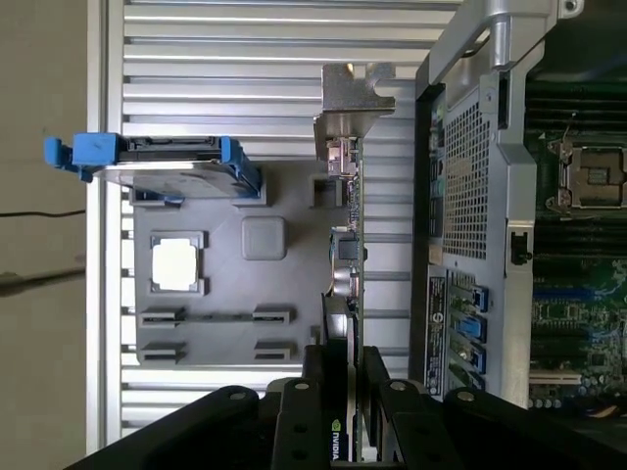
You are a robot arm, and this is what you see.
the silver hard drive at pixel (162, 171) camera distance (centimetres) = 25.3
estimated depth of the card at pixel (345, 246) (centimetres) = 16.9
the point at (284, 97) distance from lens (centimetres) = 39.6
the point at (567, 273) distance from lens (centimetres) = 37.7
